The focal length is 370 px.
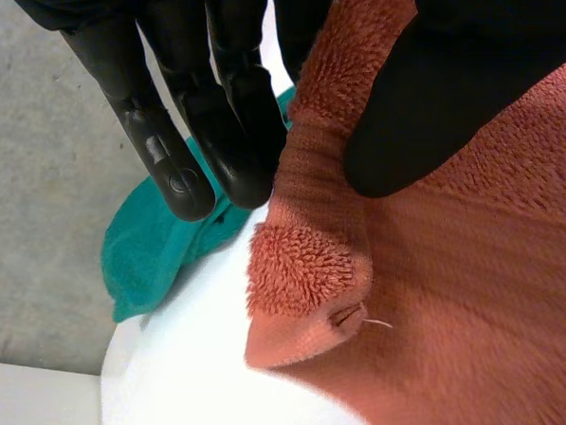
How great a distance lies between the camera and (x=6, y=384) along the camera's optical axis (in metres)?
0.501

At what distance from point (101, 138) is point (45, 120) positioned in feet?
0.243

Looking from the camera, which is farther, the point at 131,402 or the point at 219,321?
the point at 131,402

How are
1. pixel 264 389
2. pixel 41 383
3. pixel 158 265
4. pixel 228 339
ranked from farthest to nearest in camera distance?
pixel 41 383, pixel 158 265, pixel 228 339, pixel 264 389

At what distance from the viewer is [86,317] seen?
59.3 cm

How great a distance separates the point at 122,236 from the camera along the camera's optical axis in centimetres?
39.5

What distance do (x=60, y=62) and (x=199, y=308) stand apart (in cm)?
41.4

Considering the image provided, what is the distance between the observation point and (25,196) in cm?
52.5

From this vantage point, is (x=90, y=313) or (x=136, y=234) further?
(x=90, y=313)

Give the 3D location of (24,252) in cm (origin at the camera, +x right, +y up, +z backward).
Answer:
(-37.4, -5.8, -53.7)

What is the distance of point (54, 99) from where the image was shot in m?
0.519

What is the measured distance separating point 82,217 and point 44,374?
238 mm

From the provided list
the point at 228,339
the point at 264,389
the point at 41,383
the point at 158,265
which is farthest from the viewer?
the point at 41,383

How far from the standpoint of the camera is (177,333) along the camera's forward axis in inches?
14.28

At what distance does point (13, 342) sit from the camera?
553 millimetres

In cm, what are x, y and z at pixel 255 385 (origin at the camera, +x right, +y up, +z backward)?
(-1.7, -10.8, -23.1)

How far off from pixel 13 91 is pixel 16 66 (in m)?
0.032

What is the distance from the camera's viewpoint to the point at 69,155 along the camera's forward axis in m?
0.539

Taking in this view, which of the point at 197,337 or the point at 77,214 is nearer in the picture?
the point at 197,337

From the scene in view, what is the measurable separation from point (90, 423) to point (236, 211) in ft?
1.285

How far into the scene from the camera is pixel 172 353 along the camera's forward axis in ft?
1.170

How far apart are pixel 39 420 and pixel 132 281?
10.04 inches

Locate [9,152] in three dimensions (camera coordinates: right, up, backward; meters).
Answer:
(-0.372, 0.082, -0.508)
